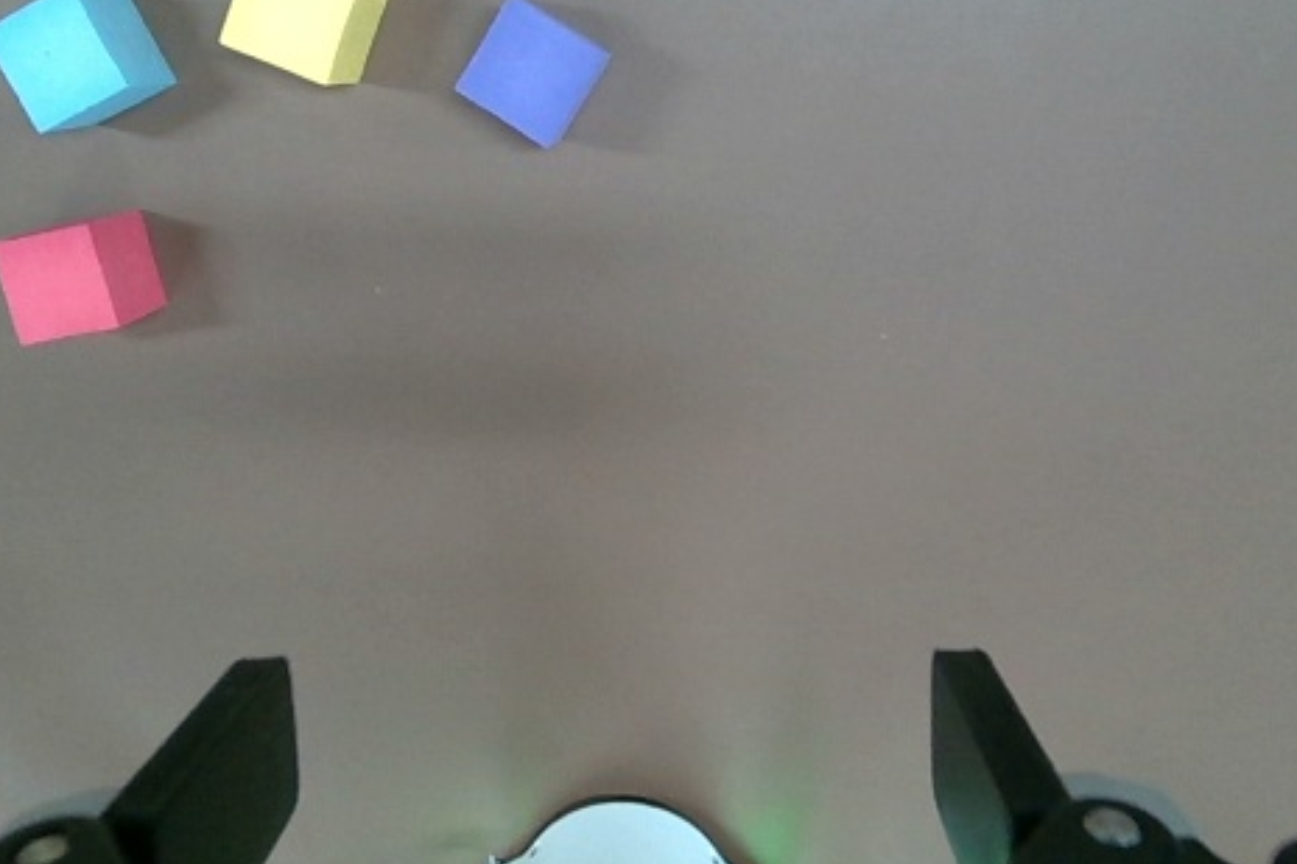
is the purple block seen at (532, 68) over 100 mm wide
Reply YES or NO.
NO
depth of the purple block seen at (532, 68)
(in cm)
57.5
